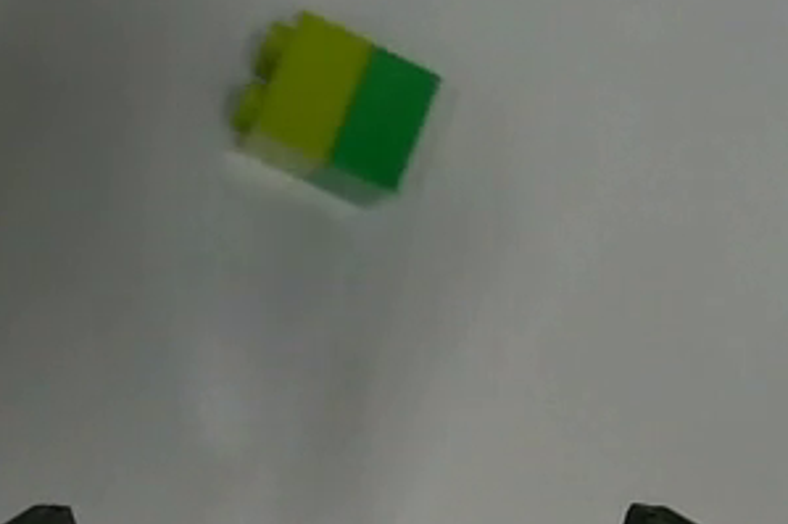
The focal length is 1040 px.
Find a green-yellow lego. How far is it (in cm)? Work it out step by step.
Location: (330, 109)
Edge pixels: (302, 175), (364, 41)
Apparent size = √((364 - 302)² + (175 - 41)²) = 148 px
Physical size ≈ 3.6 cm
Distance from the camera = focal length · physical size / apparent size = 1040 · 3.6 / 148 = 25.3 cm
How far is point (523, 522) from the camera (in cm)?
29.8
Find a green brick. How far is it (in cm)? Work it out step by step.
Location: (378, 140)
Edge pixels: (355, 192), (407, 62)
Apparent size = √((407 - 355)² + (192 - 62)²) = 140 px
Physical size ≈ 3.4 cm
Distance from the camera = focal length · physical size / apparent size = 1040 · 3.4 / 140 = 25.3 cm
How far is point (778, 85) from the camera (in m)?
0.31
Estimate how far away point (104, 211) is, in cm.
26.7
